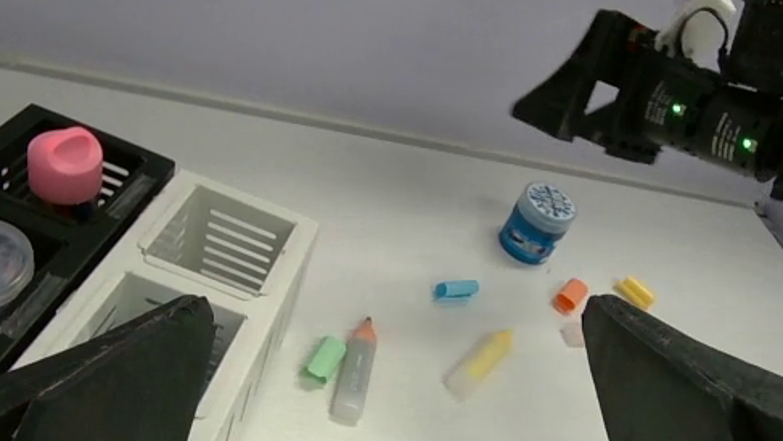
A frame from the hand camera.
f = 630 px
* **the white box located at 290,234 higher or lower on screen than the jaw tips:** Higher.
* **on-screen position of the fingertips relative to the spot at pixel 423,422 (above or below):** Above.
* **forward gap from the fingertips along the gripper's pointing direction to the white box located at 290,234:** 0.19 metres.
